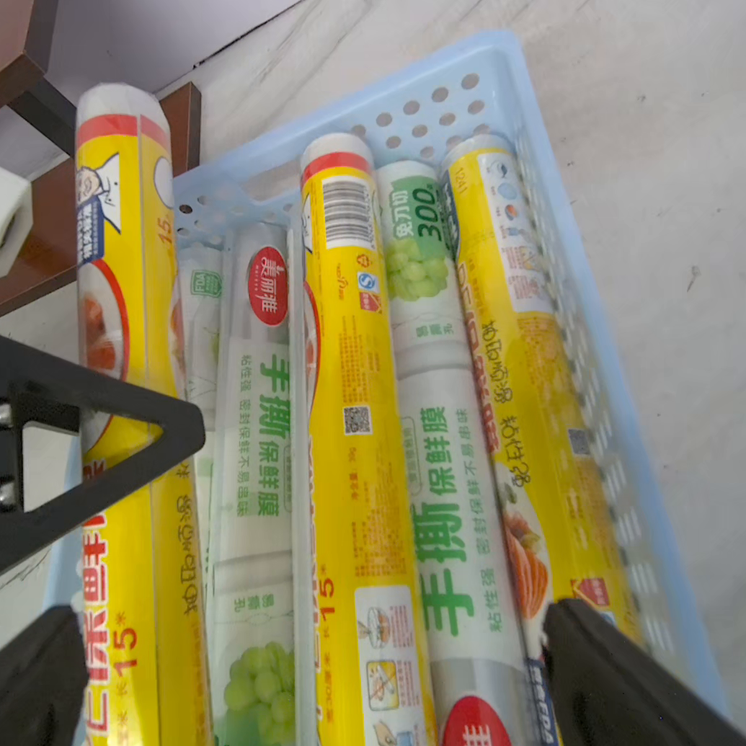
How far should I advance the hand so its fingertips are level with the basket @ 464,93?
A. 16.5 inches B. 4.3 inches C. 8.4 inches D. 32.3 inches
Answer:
C
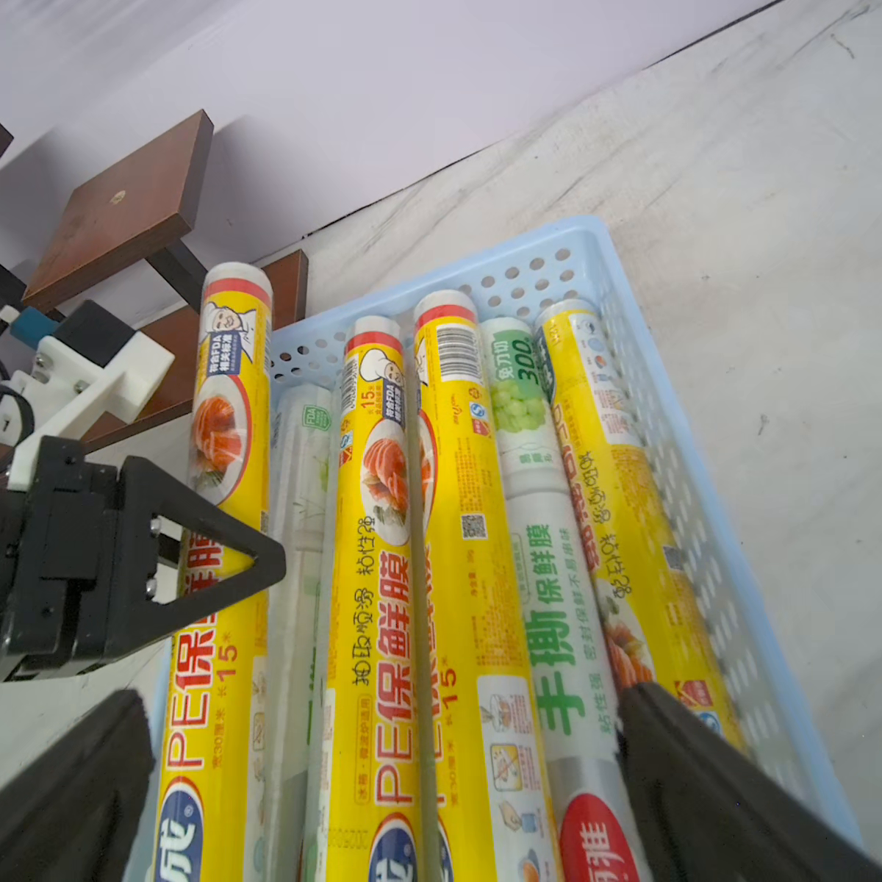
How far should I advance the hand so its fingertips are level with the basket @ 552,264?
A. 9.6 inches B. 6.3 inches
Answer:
A
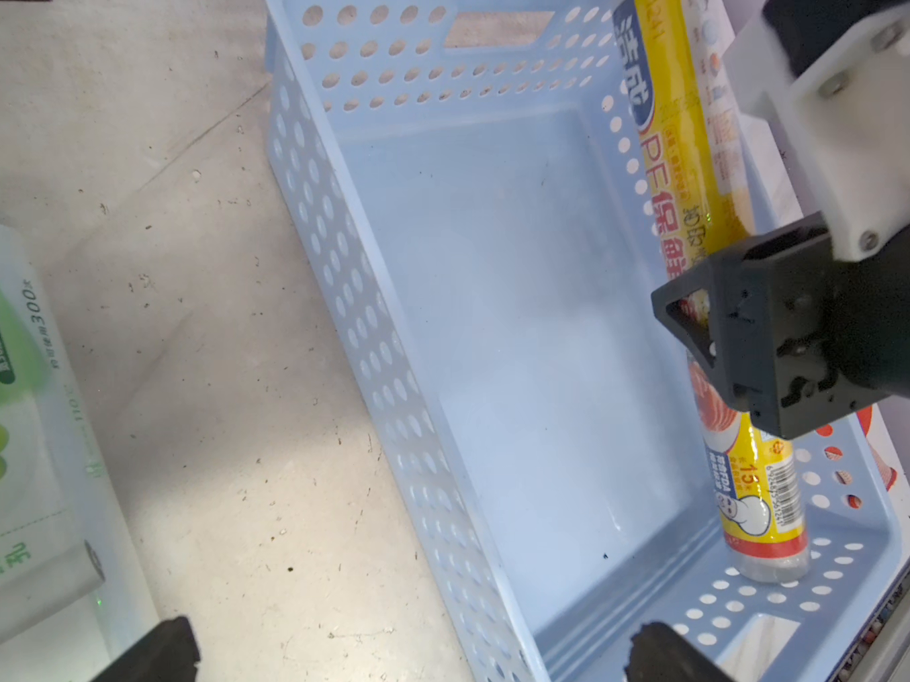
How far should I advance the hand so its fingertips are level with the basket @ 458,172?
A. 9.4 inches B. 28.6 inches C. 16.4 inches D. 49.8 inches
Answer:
A
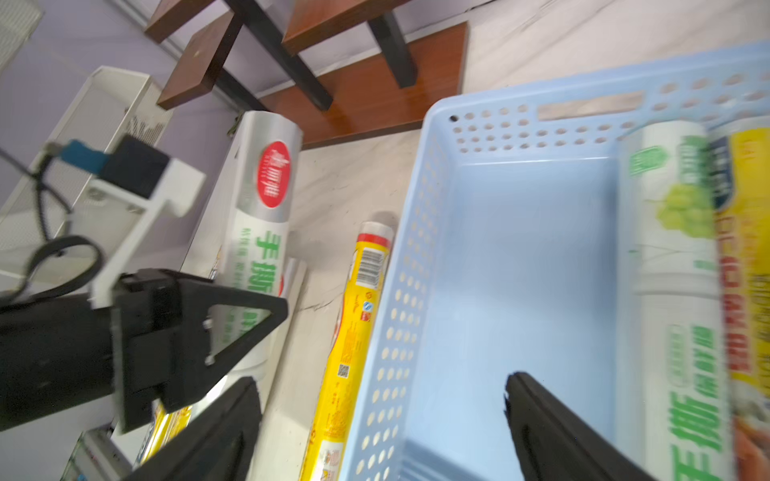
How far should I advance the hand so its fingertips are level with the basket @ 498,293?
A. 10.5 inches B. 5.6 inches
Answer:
B
